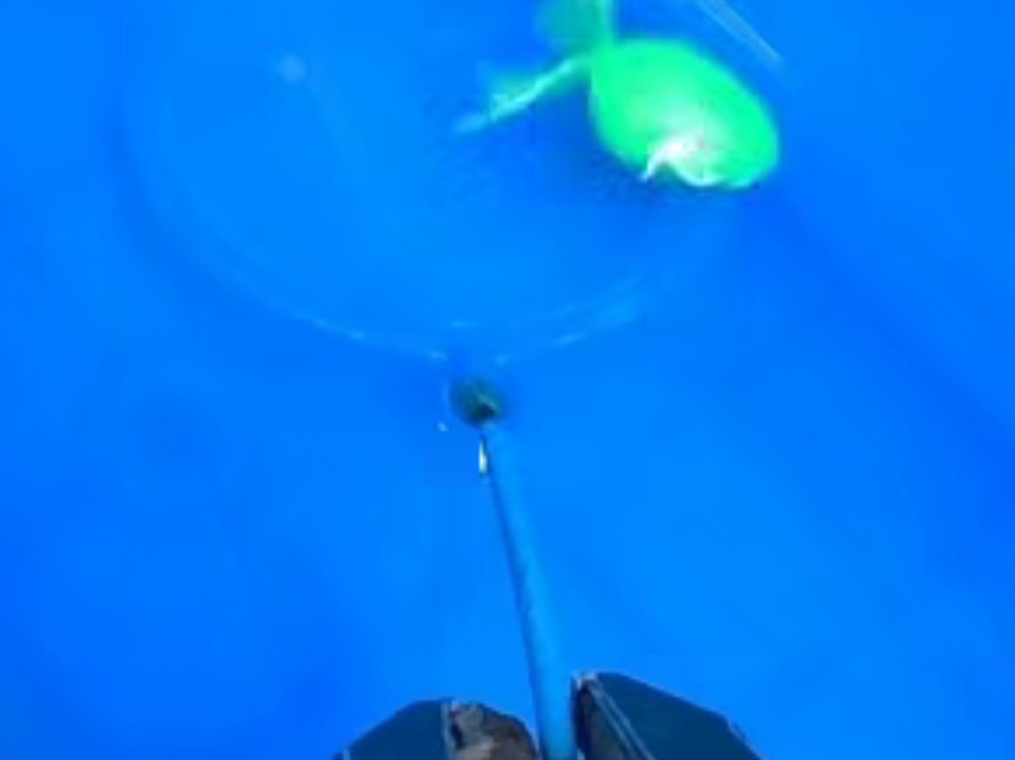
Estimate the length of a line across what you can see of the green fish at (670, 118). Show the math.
Real size ≈ 3.4 cm
Endpoints: (541, 33), (760, 177)
Apparent size = √((760 - 541)² + (177 - 33)²) = 262 px
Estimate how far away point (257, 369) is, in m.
0.156
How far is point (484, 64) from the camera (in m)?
0.171
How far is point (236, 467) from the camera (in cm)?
15.2
